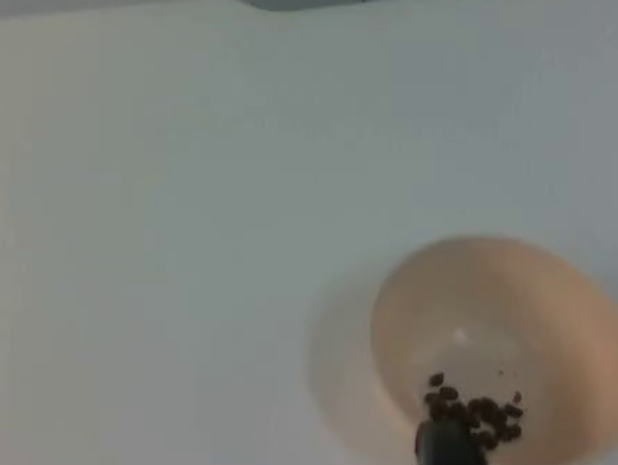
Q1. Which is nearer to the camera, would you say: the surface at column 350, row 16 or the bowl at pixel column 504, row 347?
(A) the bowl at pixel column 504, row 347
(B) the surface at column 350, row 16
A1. (A)

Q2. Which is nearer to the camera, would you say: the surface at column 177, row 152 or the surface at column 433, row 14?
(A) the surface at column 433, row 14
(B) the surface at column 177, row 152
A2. (B)

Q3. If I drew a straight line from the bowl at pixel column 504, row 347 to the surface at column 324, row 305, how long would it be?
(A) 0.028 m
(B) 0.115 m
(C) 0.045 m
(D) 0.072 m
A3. (B)

